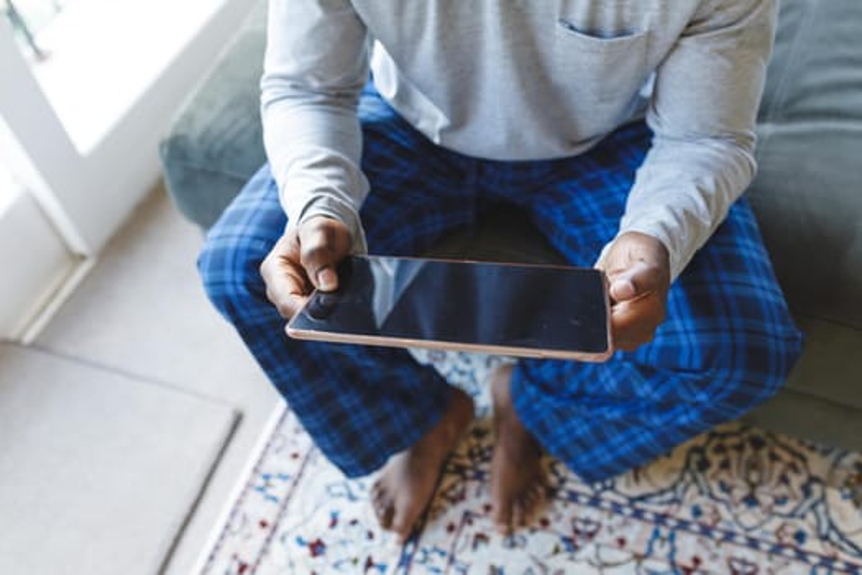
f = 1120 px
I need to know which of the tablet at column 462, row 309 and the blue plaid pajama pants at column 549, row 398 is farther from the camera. The blue plaid pajama pants.
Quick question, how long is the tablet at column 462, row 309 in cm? 23.6 cm.
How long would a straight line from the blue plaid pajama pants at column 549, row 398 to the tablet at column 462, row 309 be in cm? 27.4 cm.
